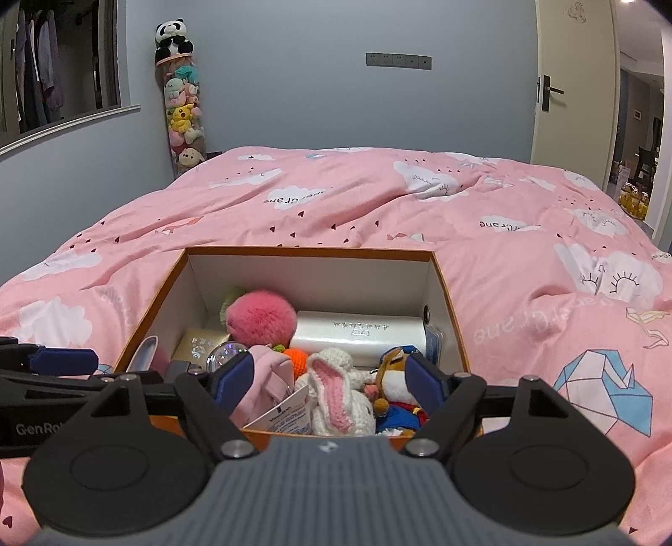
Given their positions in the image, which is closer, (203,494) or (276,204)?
(203,494)

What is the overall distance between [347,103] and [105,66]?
170.7 cm

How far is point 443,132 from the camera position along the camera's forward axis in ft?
5.962

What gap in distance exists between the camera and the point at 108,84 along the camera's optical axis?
137.1 cm

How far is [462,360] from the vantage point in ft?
0.774

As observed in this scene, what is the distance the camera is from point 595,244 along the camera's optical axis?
0.547m

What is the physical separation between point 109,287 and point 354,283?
0.328 meters

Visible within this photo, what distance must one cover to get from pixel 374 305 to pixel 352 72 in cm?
192.4

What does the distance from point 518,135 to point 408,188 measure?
1628 mm

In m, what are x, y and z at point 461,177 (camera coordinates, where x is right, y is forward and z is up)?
(0.402, 0.864, 0.323)

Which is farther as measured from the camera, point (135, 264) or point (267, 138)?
point (267, 138)

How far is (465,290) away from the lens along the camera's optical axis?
0.368m

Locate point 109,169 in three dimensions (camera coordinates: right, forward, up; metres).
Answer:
(-1.308, 1.440, 0.673)

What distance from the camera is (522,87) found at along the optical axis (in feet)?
4.898

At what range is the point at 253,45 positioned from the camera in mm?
1647

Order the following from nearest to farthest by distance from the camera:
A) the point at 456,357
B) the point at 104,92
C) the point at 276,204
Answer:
the point at 456,357 < the point at 276,204 < the point at 104,92

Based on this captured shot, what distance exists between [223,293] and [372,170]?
53.7 cm

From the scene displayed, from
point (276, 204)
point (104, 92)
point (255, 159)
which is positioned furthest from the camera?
point (104, 92)

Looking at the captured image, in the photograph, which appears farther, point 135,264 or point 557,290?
point 135,264

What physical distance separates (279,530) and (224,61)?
95.70 inches

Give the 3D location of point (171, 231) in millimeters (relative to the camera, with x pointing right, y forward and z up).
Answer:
(-317, 570, 104)

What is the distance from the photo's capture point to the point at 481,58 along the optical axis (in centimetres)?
147.0

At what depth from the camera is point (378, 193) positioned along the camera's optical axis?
694 mm
